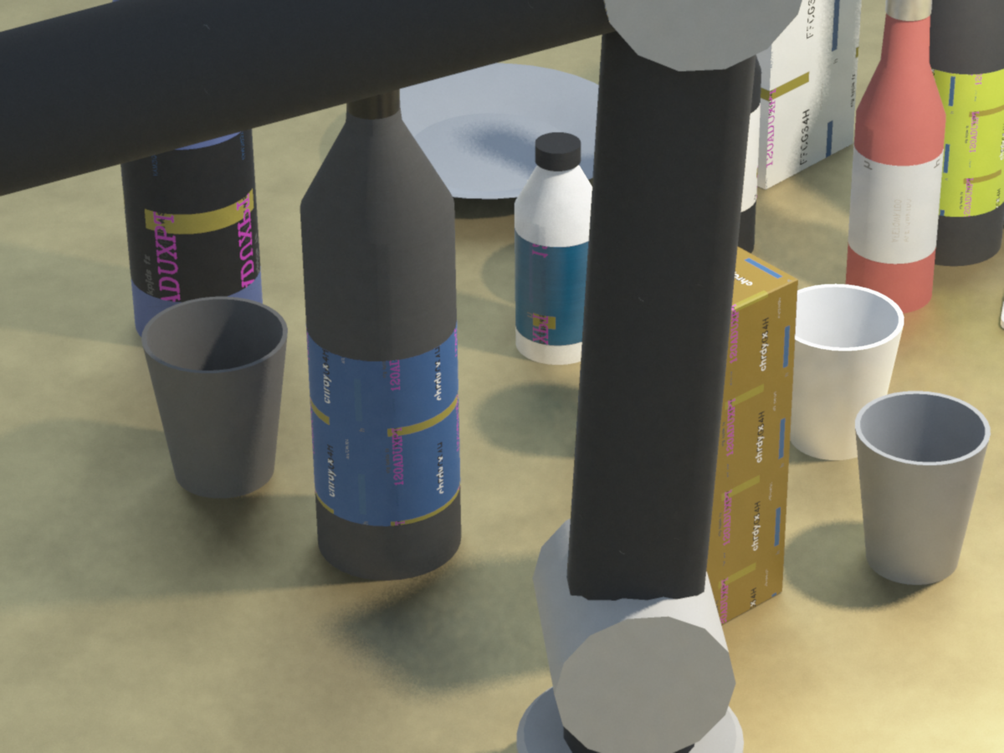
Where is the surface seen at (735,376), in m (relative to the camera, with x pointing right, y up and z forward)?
(0.130, 0.000, 1.634)

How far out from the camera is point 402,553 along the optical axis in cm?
175.6

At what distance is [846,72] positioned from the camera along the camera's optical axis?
2184 millimetres

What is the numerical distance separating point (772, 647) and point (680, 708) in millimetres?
200

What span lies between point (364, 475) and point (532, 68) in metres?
0.645

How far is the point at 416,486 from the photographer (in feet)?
5.688

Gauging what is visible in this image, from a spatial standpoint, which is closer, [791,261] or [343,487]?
[343,487]

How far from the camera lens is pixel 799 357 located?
1.828 m

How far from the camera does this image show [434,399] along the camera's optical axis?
67.36 inches

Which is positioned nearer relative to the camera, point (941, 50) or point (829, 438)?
point (829, 438)

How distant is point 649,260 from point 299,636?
431mm

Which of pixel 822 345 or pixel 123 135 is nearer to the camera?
pixel 123 135

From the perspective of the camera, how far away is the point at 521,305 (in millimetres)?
1959

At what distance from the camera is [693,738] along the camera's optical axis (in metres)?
1.529

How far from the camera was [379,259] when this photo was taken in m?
1.646

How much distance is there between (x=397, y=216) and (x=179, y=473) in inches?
11.39

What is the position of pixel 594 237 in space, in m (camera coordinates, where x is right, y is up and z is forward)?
(0.044, 0.067, 1.411)
